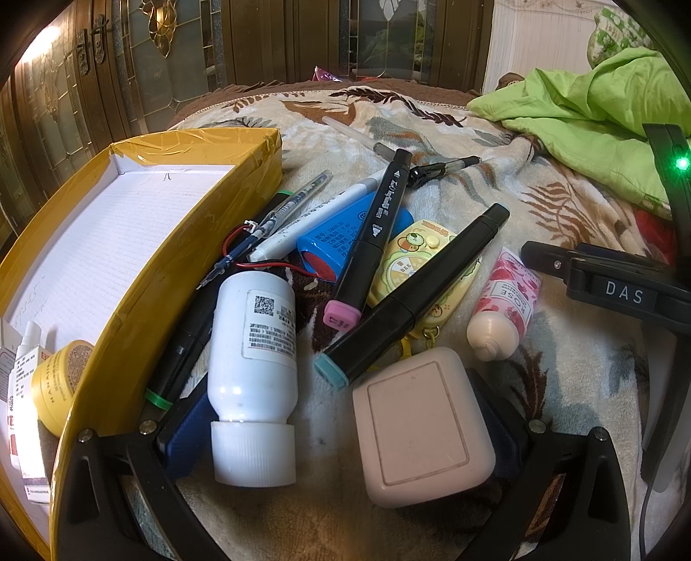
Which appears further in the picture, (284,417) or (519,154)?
(519,154)

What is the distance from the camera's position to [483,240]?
11.9 cm

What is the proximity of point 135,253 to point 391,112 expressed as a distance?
338 mm

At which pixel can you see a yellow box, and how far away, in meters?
(143, 302), 0.081 meters

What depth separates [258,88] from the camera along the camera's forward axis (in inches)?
16.87

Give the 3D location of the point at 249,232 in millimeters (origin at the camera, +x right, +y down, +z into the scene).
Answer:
(-48, -30, 128)

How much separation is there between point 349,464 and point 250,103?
0.49 metres

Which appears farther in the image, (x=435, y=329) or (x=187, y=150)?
(x=187, y=150)

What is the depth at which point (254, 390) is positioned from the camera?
0.251 ft

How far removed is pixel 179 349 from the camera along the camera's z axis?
9.8 centimetres

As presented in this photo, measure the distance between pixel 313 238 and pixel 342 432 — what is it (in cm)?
8.7

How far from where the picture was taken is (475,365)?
0.10 meters

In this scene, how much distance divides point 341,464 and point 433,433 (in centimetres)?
3.8

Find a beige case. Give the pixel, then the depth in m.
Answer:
[421,427], 0.065 m

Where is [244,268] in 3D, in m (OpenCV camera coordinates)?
(-0.045, -0.010, 0.115)

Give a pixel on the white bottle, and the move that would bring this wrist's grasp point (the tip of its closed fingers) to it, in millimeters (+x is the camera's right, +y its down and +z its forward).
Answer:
[253,367], offset (-29, -10, -51)

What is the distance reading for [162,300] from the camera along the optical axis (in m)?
0.09

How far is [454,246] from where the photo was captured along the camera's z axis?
0.369ft

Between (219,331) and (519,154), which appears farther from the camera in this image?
(519,154)

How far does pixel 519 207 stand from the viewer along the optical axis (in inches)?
7.57
